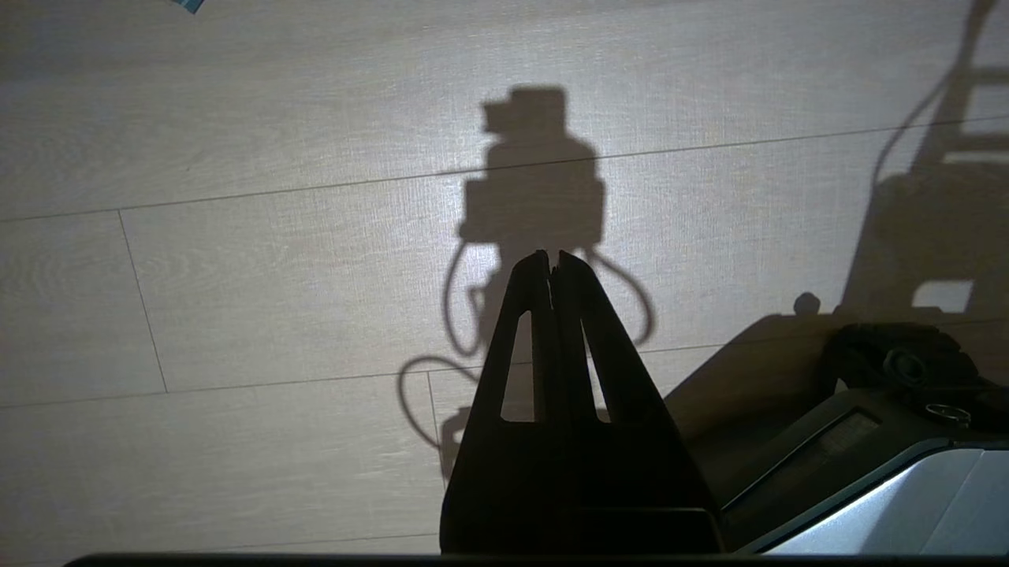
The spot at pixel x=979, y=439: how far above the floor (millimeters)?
246

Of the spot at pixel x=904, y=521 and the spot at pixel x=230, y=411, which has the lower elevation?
spot at pixel x=230, y=411

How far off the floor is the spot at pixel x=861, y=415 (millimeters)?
200

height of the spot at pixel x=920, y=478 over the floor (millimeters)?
248

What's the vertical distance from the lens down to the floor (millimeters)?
499

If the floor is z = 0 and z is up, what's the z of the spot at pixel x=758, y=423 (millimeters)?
17

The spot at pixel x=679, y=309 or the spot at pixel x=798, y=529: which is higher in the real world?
spot at pixel x=798, y=529

